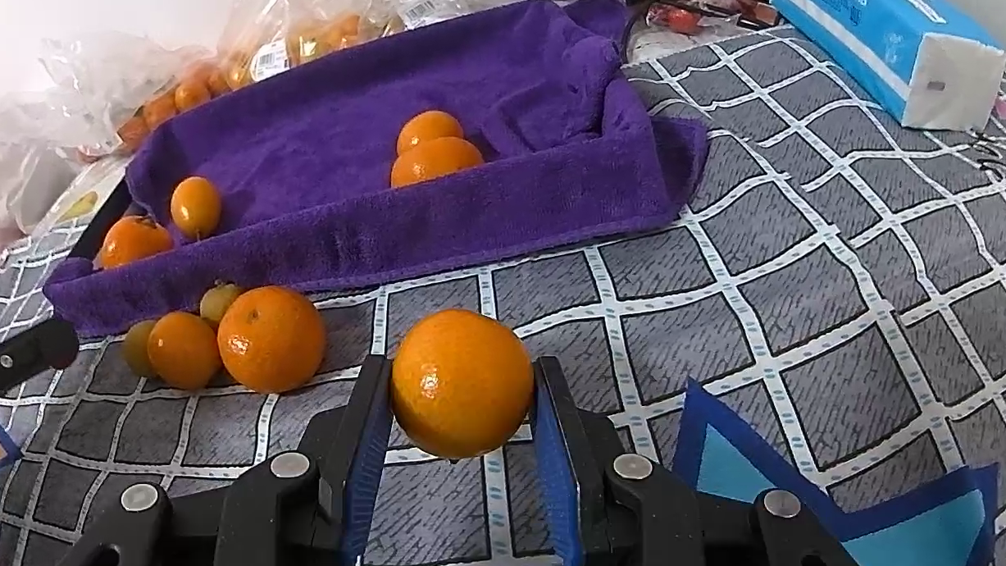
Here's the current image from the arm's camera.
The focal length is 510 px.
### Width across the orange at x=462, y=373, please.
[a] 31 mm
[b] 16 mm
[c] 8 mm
[a] 31 mm

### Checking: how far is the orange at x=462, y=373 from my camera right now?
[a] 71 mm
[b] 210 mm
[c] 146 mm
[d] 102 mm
[d] 102 mm

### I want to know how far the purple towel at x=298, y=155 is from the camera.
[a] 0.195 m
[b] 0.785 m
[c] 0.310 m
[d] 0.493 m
[c] 0.310 m

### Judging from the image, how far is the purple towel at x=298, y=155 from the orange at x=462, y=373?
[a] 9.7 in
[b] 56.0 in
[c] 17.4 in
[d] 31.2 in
[a] 9.7 in

